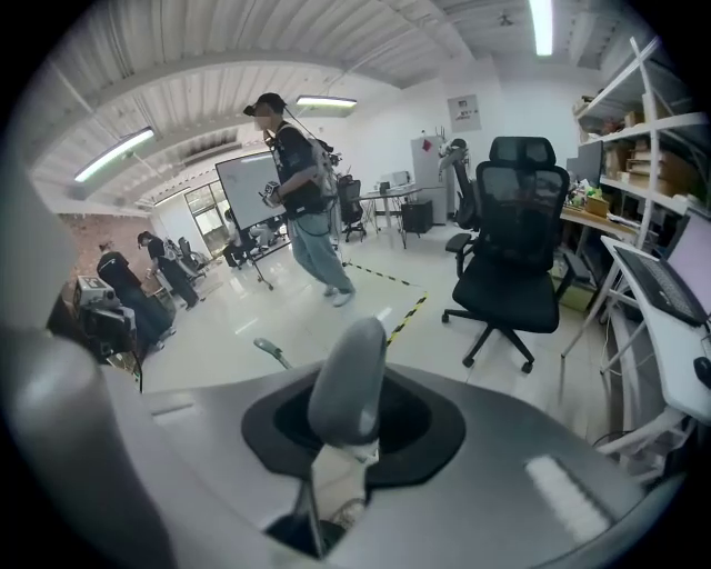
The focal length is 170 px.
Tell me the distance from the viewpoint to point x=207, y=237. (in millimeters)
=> 4562
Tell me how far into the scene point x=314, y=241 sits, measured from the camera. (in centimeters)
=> 120.9
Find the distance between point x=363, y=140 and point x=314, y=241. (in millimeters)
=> 3825
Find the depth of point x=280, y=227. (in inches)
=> 180.3
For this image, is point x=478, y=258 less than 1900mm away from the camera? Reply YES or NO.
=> YES
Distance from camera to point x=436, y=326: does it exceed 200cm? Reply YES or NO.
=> NO
